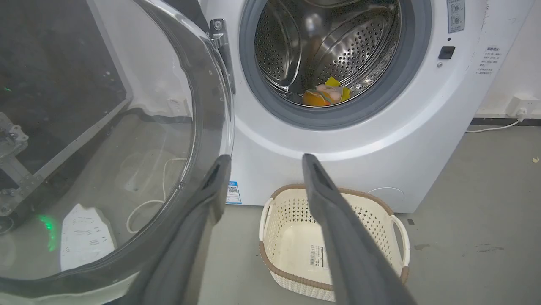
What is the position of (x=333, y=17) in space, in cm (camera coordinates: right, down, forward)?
(20.9, -42.5, 66.8)

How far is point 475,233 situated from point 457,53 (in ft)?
1.792

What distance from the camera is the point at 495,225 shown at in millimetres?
587

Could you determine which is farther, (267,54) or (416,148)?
(267,54)

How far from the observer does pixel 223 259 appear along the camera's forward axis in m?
0.575

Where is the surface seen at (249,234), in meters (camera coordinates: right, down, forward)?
(-0.062, 0.264, 0.628)

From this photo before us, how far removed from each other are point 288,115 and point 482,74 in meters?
0.366

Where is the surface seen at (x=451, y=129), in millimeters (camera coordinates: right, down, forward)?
(387, -38, 427)

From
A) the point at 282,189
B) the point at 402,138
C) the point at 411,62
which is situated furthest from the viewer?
the point at 282,189

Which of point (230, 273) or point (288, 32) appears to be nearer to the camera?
point (230, 273)

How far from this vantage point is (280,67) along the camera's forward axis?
78.1 centimetres

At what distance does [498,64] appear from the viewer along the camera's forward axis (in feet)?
1.114

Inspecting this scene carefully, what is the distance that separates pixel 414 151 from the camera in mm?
473

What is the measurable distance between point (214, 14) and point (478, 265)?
2.831ft

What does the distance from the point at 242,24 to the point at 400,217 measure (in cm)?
69.4

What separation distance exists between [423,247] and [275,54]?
2.500ft

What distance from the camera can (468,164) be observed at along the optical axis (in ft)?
2.583

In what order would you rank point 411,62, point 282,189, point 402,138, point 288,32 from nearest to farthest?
point 411,62
point 402,138
point 282,189
point 288,32

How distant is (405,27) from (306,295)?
1.899 feet

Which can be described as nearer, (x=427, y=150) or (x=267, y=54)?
(x=427, y=150)

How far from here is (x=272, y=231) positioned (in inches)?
21.20

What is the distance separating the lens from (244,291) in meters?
0.510

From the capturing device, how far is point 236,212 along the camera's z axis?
0.689 meters
